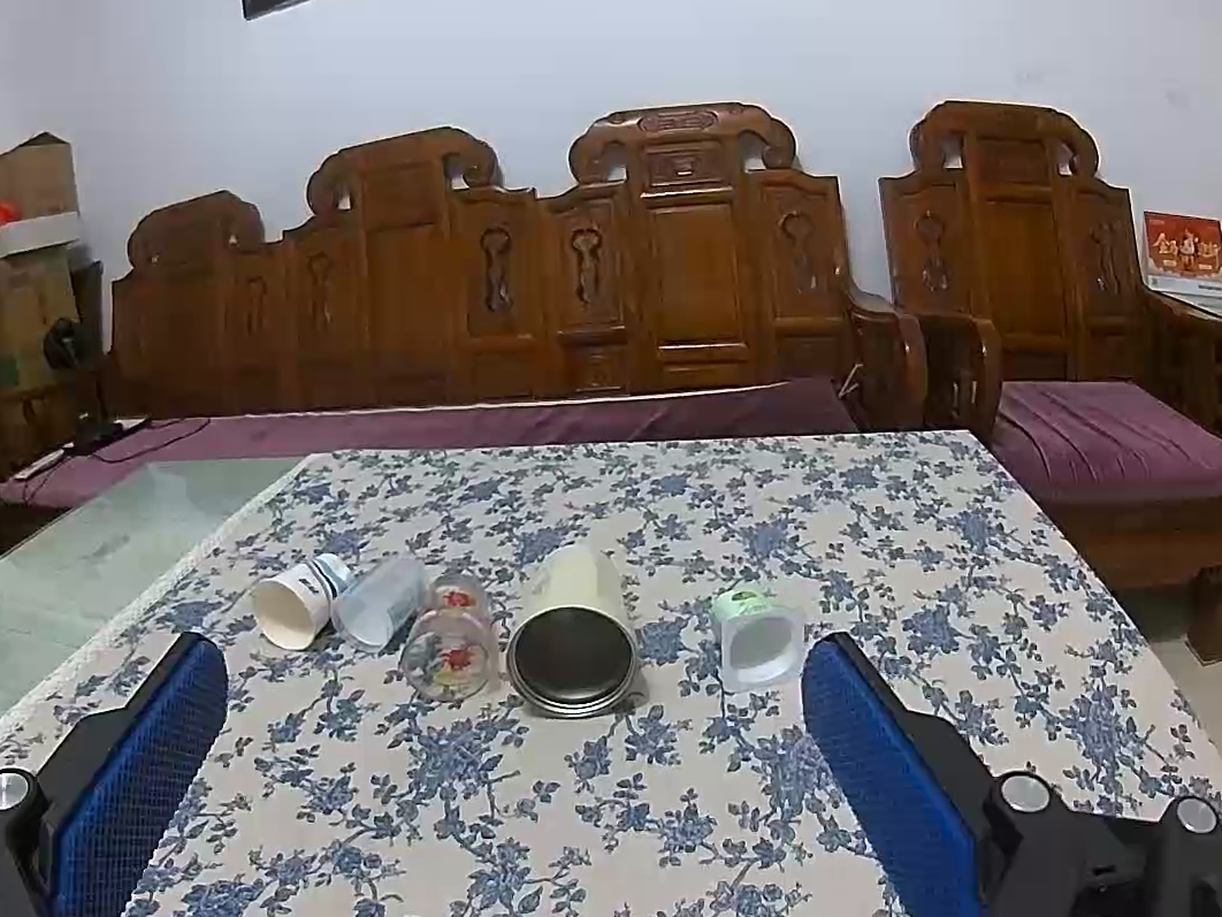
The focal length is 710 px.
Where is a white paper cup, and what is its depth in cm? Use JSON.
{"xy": [290, 605], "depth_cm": 59.1}
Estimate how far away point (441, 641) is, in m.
0.58
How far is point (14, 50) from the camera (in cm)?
187.6
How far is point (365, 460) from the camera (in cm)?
104.7
